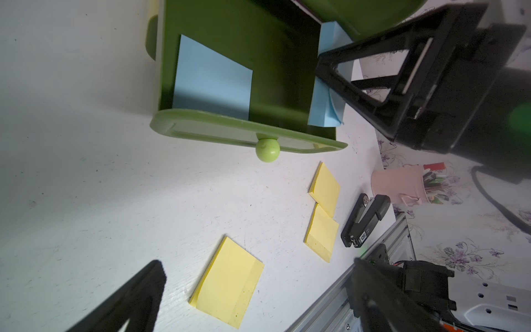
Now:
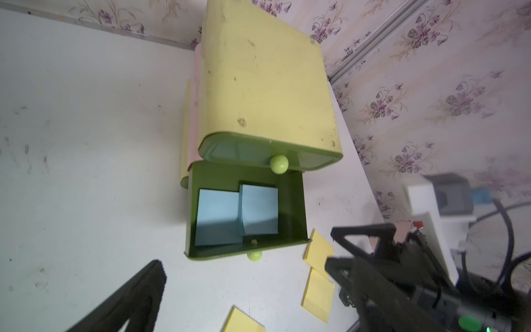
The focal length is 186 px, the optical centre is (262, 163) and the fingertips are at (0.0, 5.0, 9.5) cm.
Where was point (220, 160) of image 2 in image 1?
out of view
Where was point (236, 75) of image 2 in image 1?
out of view
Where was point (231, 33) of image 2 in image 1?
out of view
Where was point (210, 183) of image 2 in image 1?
[193, 33]
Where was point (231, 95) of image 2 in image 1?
out of view
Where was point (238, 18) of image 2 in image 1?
out of view
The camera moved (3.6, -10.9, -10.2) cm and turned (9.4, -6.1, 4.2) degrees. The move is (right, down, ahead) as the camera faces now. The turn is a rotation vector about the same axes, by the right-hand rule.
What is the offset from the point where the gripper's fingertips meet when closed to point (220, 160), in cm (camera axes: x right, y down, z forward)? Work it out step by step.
Match in image 1: out of view, so can't triangulate
Depth ≈ 22.9 cm
Right of the camera = (x - centre x) × depth / focal length = (220 - 262) × 22.9 / 186 = -5.2 cm
Down from the camera = (y - centre y) × depth / focal length = (160 - 163) × 22.9 / 186 = -0.4 cm
From the fingertips = (right, down, depth) - fingertips = (-5.2, -0.4, 22.9) - (0.0, 5.0, 9.5) = (-5.2, -5.4, 13.4) cm
Between the fingers? no
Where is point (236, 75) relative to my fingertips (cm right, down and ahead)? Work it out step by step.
Match in image 1: out of view, so can't triangulate
Depth ≈ 20.2 cm
Right of the camera ≈ -2.9 cm
Down from the camera ≈ -9.0 cm
From the fingertips = (right, down, depth) - fingertips = (-2.9, -9.0, 20.2) - (0.0, 5.0, 9.5) = (-2.9, -14.0, 10.7) cm
Between the fingers? no
